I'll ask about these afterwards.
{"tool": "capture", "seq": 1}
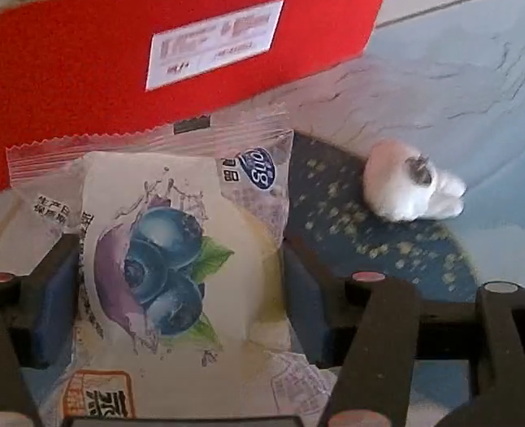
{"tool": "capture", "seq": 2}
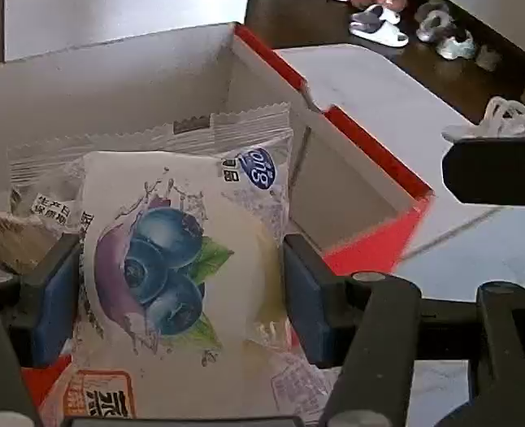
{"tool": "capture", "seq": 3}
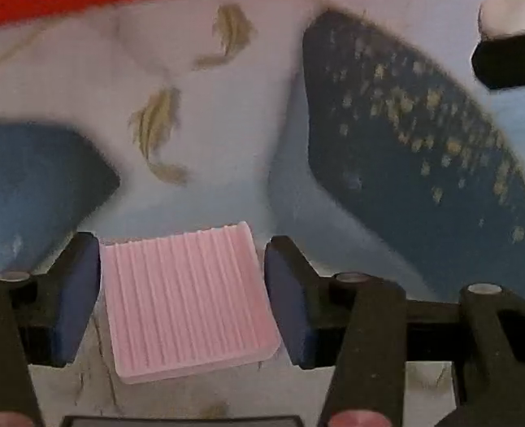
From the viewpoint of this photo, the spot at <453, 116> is 0.27 m away.
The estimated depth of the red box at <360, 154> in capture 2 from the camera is 0.38 m.
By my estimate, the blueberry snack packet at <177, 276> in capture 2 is 0.13 m from the camera.
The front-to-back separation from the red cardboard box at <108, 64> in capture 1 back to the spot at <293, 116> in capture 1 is 0.10 m.
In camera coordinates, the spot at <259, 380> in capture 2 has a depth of 0.14 m.
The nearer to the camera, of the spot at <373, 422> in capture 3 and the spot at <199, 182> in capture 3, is the spot at <373, 422> in capture 3.
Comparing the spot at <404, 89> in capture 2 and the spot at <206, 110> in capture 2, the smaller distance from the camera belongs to the spot at <206, 110> in capture 2.
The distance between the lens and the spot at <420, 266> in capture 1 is 0.31 m.
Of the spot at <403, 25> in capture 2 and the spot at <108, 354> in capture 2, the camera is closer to the spot at <108, 354> in capture 2.
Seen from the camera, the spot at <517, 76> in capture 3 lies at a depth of 0.17 m.
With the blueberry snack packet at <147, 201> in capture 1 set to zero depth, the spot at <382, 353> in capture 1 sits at -0.06 m.
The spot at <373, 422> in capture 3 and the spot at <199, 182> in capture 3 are 0.17 m apart.
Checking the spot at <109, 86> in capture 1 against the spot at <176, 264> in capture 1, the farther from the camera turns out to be the spot at <109, 86> in capture 1.
